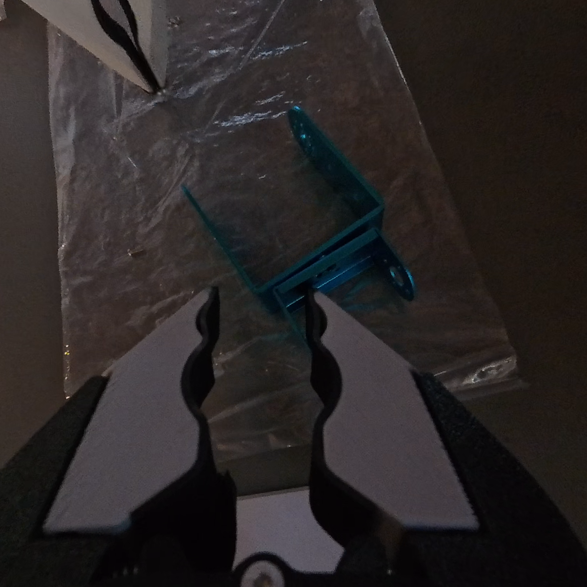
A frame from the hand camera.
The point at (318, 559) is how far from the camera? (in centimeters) 12.8 cm
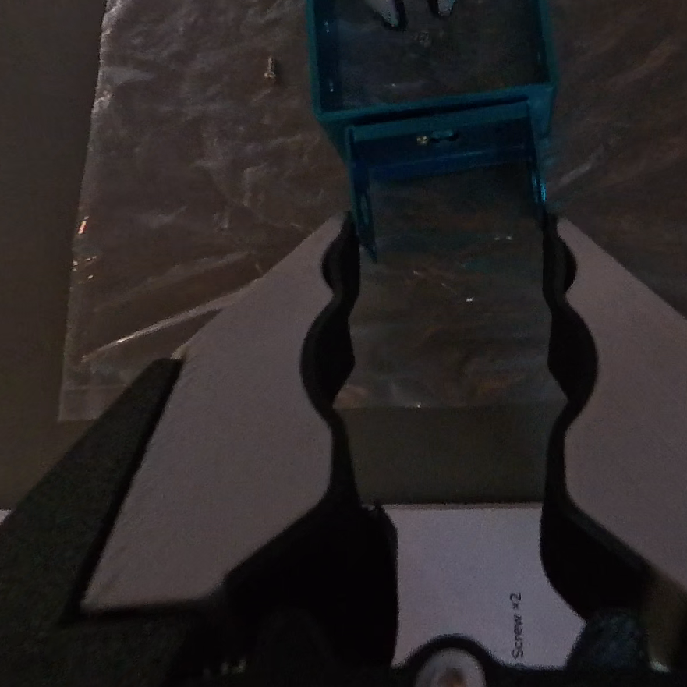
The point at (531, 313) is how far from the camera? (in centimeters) 14.8 cm
